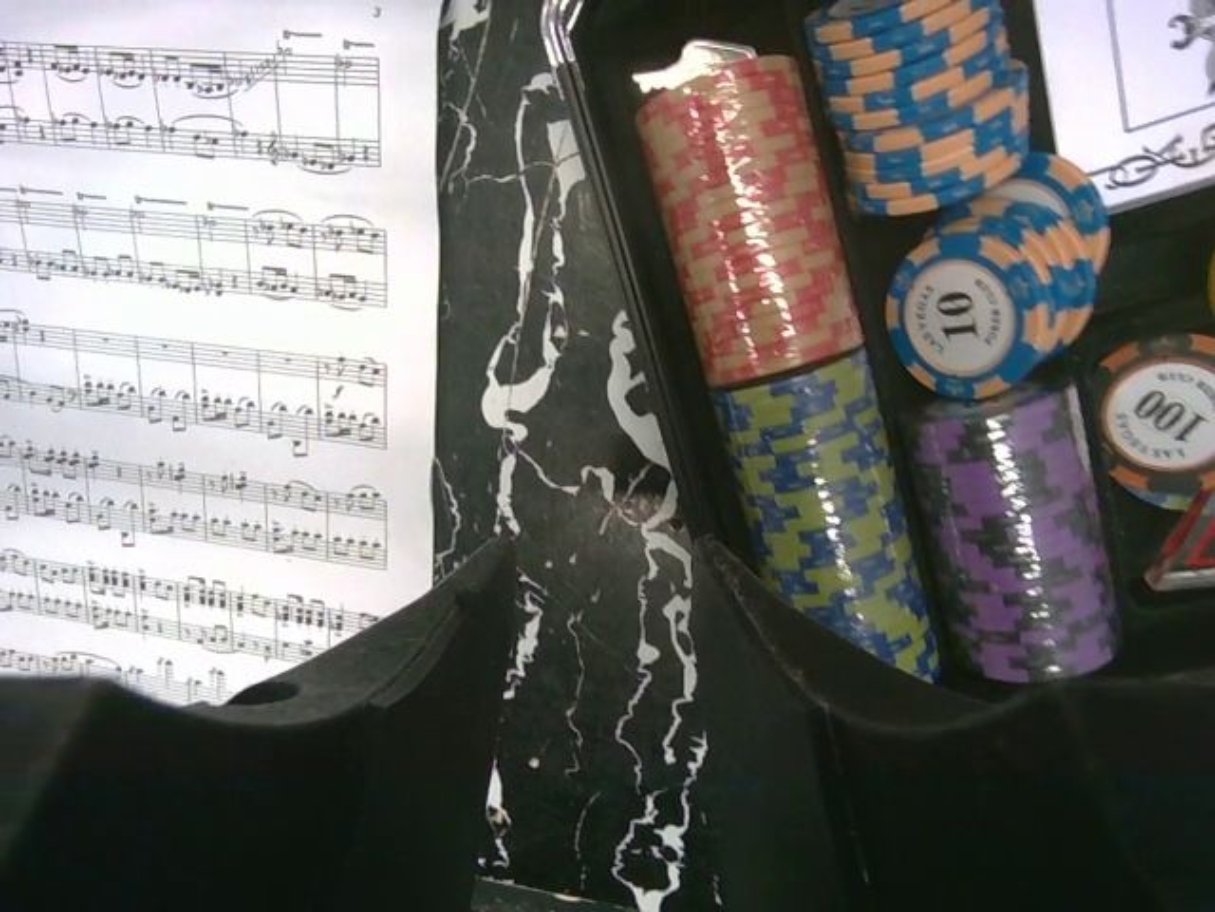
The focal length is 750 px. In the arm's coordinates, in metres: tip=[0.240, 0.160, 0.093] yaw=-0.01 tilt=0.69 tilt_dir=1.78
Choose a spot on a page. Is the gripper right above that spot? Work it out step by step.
Page: pixel (221, 217)
Where the gripper would land: (652, 476)
Error right in the picture: about -0.136 m
Error up in the picture: about 0.079 m
Picture right, in the arm's axes = (cos(yaw), sin(yaw)) = (cos(-0.01), sin(-0.01)) = (1.000, -0.010)
Picture up, in the arm's axes = (-sin(yaw), cos(yaw)) = (0.010, 1.000)
Move = error right * picture right + error up * picture up = -0.136 * (1.000, -0.010) + 0.079 * (0.010, 1.000) = (-0.135, 0.080) m
Target = tip + move = (0.240, 0.160) + (-0.135, 0.080) = (0.105, 0.240) m
Length of the move = sqrt((-0.135)^2 + 0.080^2) = 0.157 m
Lined up (within 0.02 m)? 0.157 >= 0.02, so no
